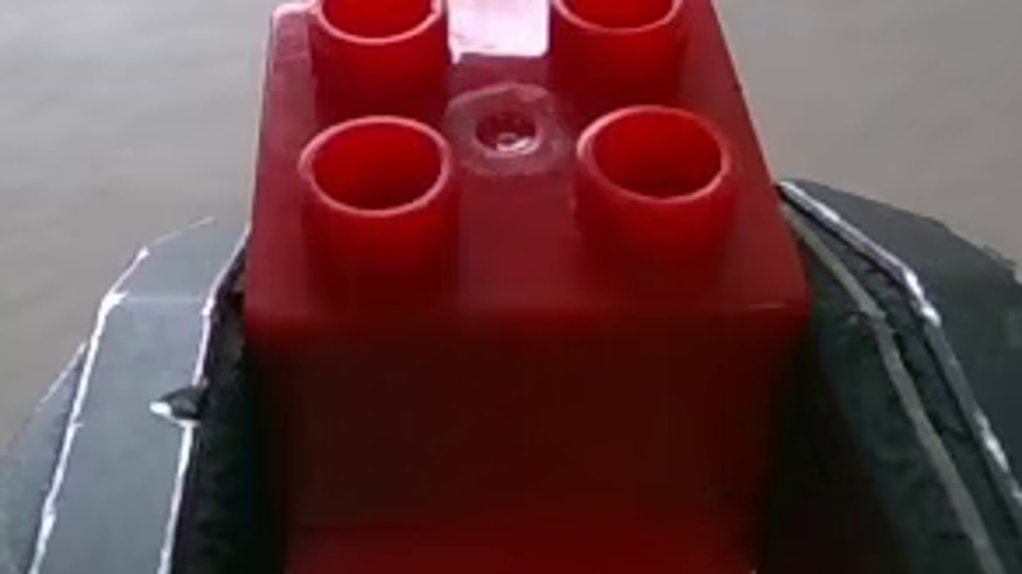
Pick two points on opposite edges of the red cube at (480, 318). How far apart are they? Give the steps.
Real span ≈ 2.9 cm
Edges: (246, 326), (806, 309)
Apparent span = √((806 − 246)² + (326 − 309)²) = 560 px
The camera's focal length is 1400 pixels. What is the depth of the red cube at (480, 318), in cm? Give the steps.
Distance = focal length × real span ÷ apparent span = 1400 × 2.9 ÷ 560 = 7.2 cm
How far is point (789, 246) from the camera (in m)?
0.076
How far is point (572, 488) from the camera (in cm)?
8.1
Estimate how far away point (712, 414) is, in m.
0.077
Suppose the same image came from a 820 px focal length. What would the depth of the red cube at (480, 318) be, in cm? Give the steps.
Distance = focal length × real span ÷ apparent span = 820 × 2.9 ÷ 560 = 4.2 cm
